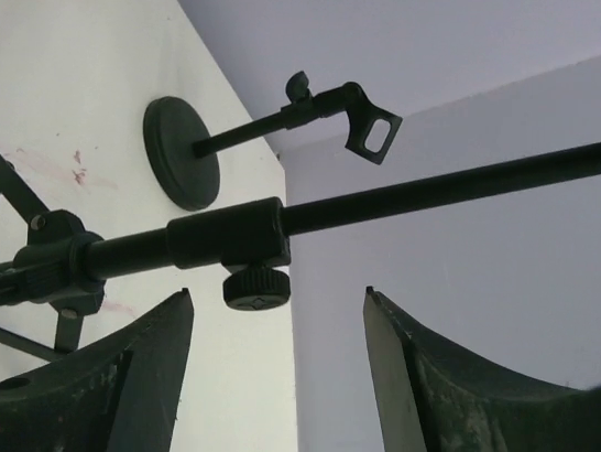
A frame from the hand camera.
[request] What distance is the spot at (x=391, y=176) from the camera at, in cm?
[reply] 73.8 cm.
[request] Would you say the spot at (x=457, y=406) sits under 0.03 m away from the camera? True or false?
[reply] False.
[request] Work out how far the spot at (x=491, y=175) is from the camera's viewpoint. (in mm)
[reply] 137 mm.
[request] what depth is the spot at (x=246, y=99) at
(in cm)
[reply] 72.3 cm.
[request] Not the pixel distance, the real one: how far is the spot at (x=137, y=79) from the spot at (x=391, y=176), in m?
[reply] 0.459 m.
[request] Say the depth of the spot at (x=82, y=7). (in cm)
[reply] 34.4 cm.
